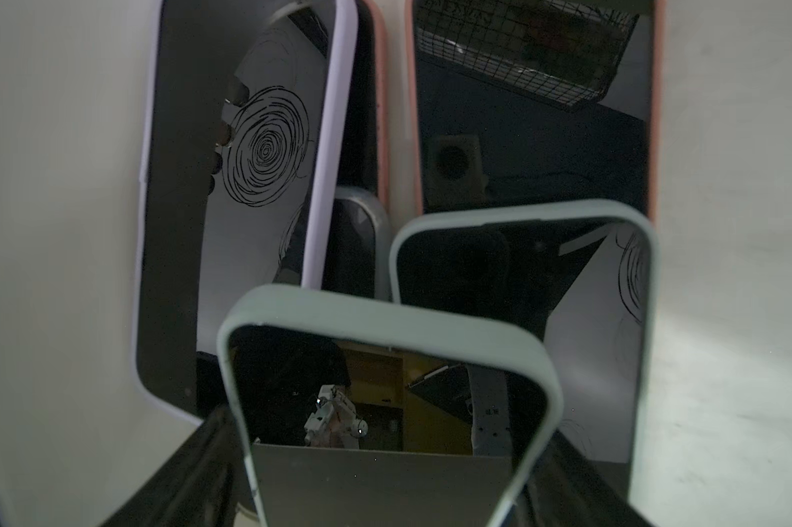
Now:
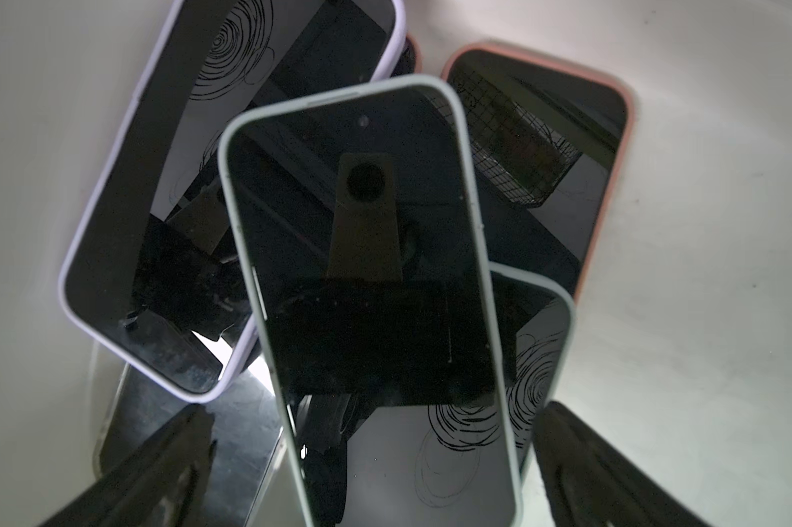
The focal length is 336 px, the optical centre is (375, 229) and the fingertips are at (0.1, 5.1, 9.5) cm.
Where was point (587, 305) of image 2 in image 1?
[670, 203]
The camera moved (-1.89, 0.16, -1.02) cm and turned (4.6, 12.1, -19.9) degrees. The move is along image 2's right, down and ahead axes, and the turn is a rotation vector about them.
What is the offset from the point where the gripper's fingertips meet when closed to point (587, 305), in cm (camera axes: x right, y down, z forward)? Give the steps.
Match in image 1: (670, 203)
Lens distortion: small
Corrected for the turn = (670, 203) rotated by (-4.6, -12.1, 19.9) degrees = (554, 309)
Parallax in x = 554 - 587 = -33 px
Pixels from centre = 554 - 375 = 179 px
Depth = (focal length * move right - pixels from centre * move ahead) / parallax = (336 * (-1.89) - 179 * (-1.02)) / (-33) = (-635.04 - (-182.58)) / (-33) = -452.46 / (-33) = 13.7 cm
Right of the camera ≈ 8.7 cm
Down from the camera ≈ 2.9 cm
From the fingertips = (right, down, depth) - fingertips = (8.7, 2.9, 13.7) - (0.1, 5.1, 9.5) = (8.6, -2.2, 4.2) cm
If I closed now, would that point be between the fingertips? no
